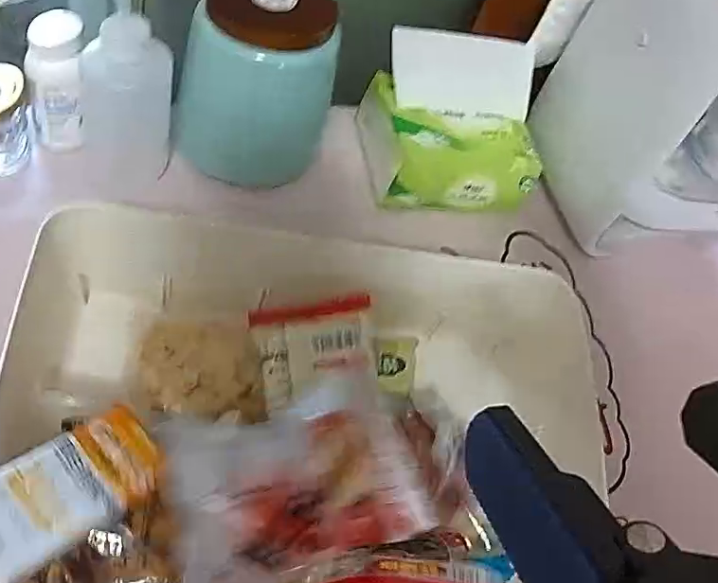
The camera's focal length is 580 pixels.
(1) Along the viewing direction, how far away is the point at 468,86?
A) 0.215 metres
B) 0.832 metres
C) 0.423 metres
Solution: C) 0.423 metres
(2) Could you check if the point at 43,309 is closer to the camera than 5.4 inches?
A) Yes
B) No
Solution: B) No
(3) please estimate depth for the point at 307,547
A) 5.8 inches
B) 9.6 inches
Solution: B) 9.6 inches
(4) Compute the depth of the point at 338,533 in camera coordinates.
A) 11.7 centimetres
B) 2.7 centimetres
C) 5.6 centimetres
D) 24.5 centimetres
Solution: D) 24.5 centimetres
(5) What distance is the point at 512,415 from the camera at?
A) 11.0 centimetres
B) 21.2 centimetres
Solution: A) 11.0 centimetres
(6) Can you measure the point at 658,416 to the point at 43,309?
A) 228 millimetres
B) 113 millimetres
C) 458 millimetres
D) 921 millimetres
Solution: C) 458 millimetres
